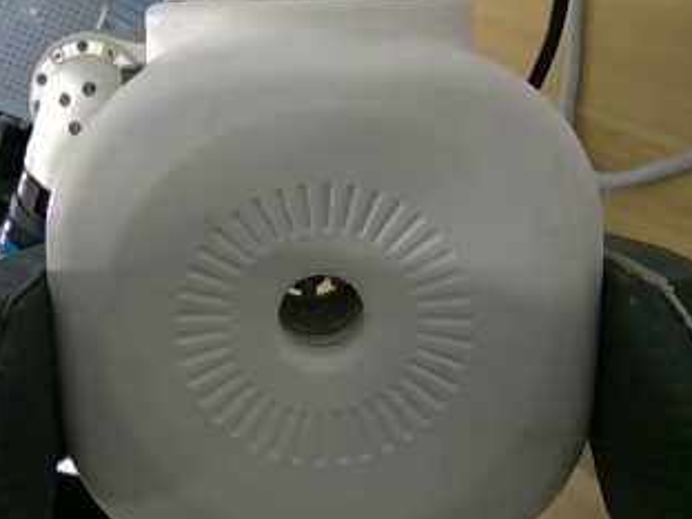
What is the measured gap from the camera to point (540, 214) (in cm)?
8.6

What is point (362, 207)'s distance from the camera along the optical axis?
0.277ft

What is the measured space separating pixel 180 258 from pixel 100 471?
2.5 centimetres

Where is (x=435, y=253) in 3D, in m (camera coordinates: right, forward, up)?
(0.008, 0.087, 0.001)

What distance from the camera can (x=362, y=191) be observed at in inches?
3.29

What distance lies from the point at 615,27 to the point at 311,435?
383 mm

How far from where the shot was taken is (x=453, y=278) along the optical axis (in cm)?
8.7

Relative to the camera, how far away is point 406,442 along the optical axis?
0.09 m

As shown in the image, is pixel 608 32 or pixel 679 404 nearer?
pixel 679 404

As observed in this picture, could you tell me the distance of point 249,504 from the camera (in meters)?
0.09

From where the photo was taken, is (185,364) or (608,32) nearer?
(185,364)

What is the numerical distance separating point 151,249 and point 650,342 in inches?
1.86

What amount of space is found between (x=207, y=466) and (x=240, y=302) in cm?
1.8

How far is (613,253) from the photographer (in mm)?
94

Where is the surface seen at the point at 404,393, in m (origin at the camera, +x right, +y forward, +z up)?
(0.006, 0.091, -0.014)

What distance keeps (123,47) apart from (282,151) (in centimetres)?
26.6

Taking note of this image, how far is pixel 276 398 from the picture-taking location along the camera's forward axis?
90 mm

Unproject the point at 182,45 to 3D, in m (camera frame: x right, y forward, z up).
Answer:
(-0.017, 0.089, 0.022)

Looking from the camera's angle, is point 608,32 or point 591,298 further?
point 608,32

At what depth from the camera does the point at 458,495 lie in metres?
0.09
